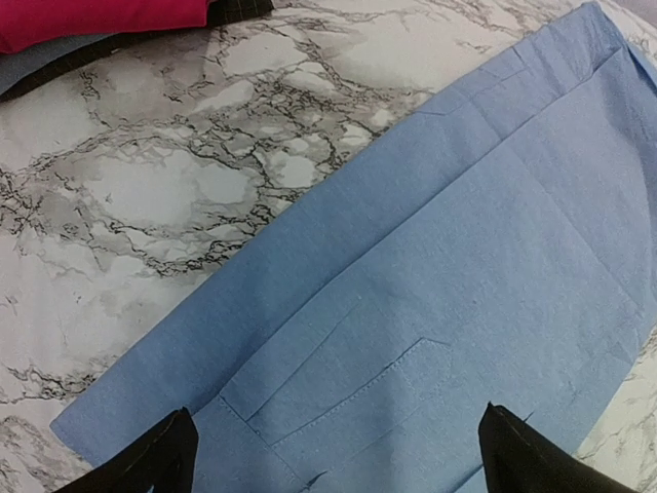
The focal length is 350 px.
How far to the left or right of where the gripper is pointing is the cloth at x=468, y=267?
8.1 cm to the right, approximately.
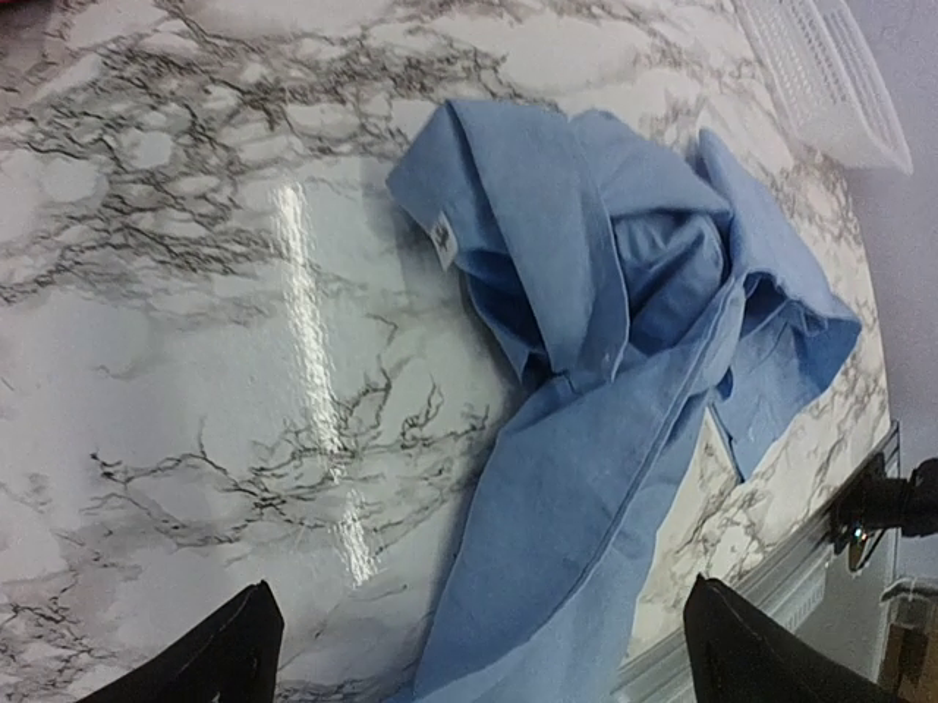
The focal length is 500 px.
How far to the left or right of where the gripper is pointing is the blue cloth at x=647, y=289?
8.8 cm to the right, approximately.
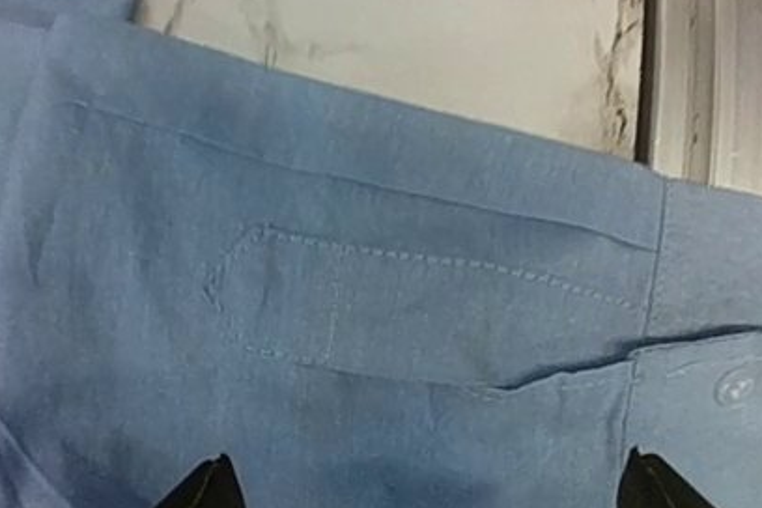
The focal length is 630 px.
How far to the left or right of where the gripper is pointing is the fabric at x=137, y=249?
6.6 cm to the left, approximately.
